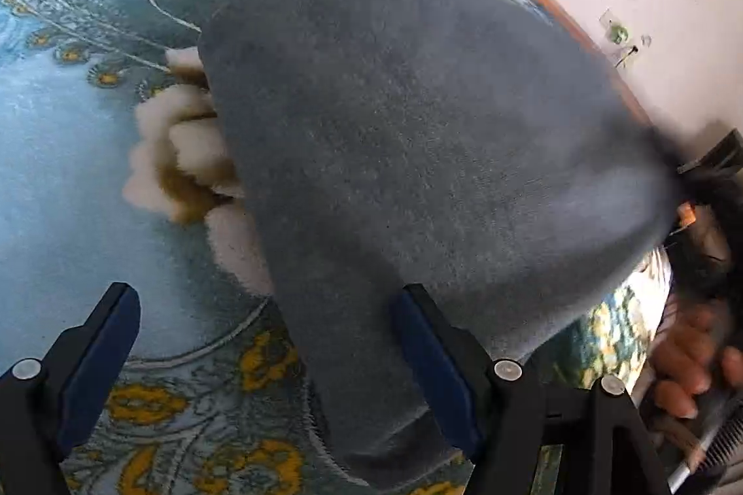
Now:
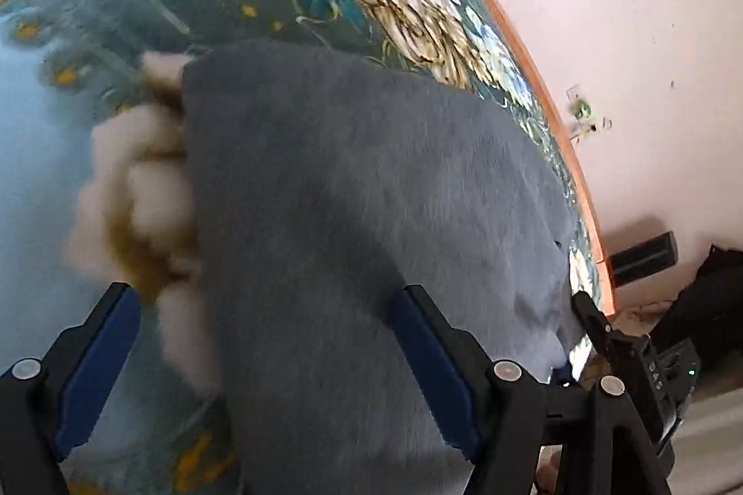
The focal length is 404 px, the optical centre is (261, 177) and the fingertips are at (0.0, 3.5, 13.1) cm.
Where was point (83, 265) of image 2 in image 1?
[142, 203]
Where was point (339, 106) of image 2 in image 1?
[332, 22]
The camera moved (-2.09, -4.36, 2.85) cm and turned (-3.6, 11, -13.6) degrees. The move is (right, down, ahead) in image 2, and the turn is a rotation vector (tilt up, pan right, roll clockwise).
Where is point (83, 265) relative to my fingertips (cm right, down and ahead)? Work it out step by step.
Same point in image 1: (142, 203)
Lens distortion: significant, but it mostly cancels in the depth
Corrected for the turn = (142, 203) rotated by (3.6, -11, 13.6) degrees = (52, 138)
Shift in y = 138 − 265 = -127 px
Pixels from centre = 138 − 177 = -39 px
Depth = (focal length × move down − pixels from centre × move ahead) / shift = (404 × (-4.36) − (-39) × 2.85) / (-127) = (-1761.44 − (-111.15)) / (-127) = -1650.29 / (-127) = 13.0 cm
Right of the camera ≈ -6.3 cm
Down from the camera ≈ 3.1 cm
Offset = (right, down, depth) − fingertips = (-6.3, 3.1, 13.0) − (0.0, 3.5, 13.1) = (-6.3, -0.4, -0.1) cm
Would the fingertips close on that exact spot? no
